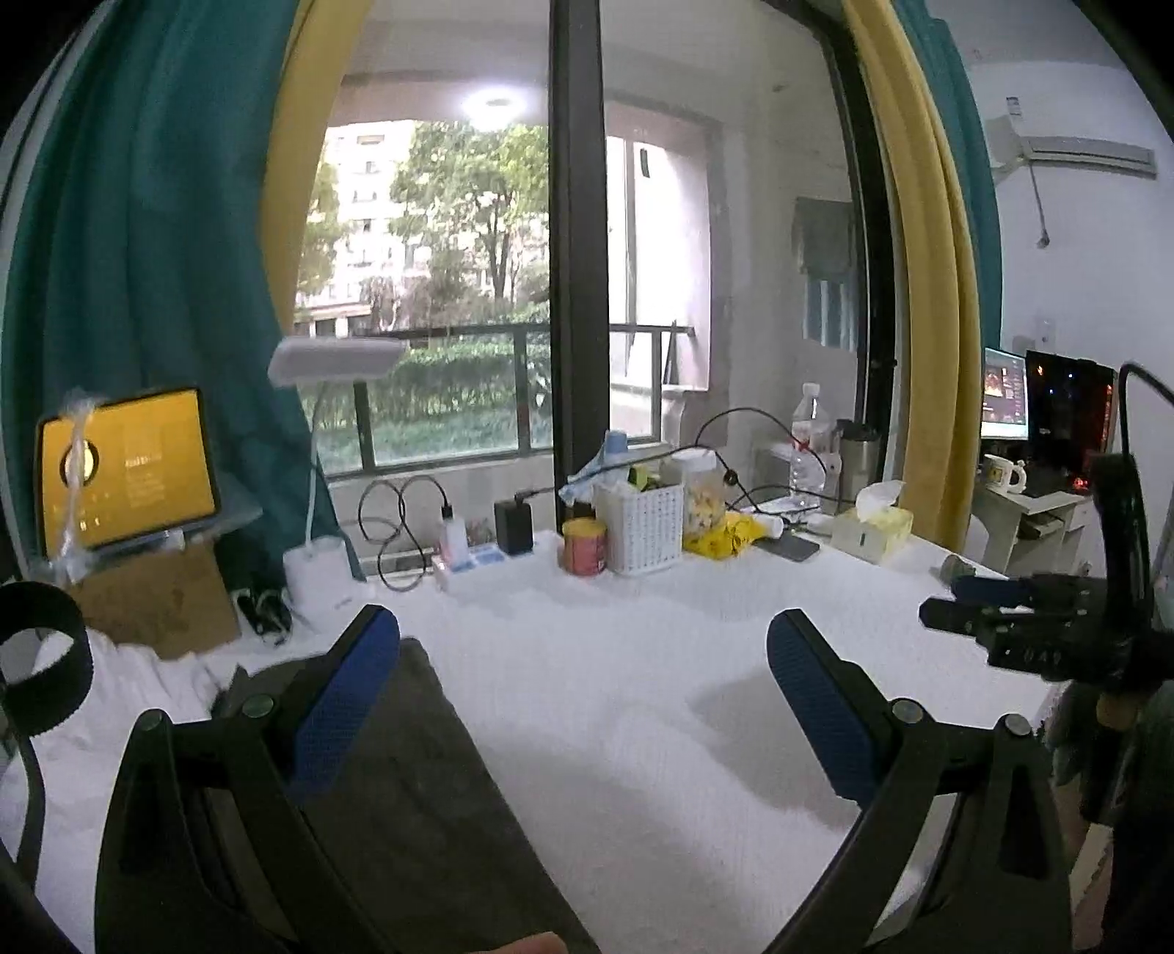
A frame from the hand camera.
the white basket_width (cm): 9.1
farther object (the dark garment at 417,829 | the white basket): white basket
